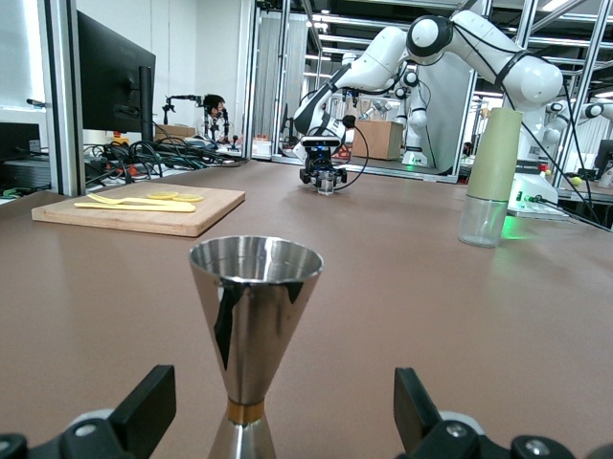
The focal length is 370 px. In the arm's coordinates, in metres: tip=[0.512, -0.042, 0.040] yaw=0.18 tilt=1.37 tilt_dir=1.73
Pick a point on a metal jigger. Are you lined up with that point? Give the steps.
Metal jigger: pixel (256, 281)
Spot straight below the gripper: (286, 373)
Gap right in the image ≈ -0.010 m
Gap up in the image ≈ -0.040 m, ignoring height (the point only appears above the landing spot because of the viewpoint)
Image right, in the arm's axes = (cos(yaw), sin(yaw)) = (cos(0.18), sin(0.18)) = (0.984, 0.179)
Image up, in the arm's axes = (-sin(yaw), cos(yaw)) = (-0.179, 0.984)
Move = gap right · image right + gap up · image up = -0.010 · (0.984, 0.179) + (-0.040) · (-0.179, 0.984) = (-0.003, -0.041) m
Goal = tip + move = (0.512, -0.042) + (-0.003, -0.041) = (0.509, -0.083) m
Distance to move = √((-0.003)² + (-0.041)²) = 0.041 m
Lined up (within 0.02 m)? 0.041 ≥ 0.02, so no
